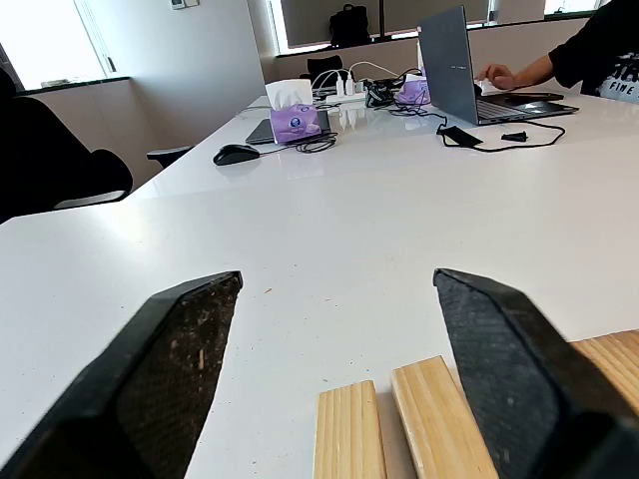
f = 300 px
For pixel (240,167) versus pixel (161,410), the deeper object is pixel (240,167).
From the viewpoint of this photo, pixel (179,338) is 6.5 centimetres away.
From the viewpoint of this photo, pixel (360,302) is 27.5 centimetres away.
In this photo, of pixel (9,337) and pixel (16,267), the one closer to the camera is pixel (9,337).
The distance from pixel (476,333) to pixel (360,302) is 20.3 centimetres.
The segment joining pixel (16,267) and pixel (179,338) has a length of 51.8 centimetres.
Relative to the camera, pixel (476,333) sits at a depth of 7.3 centimetres.
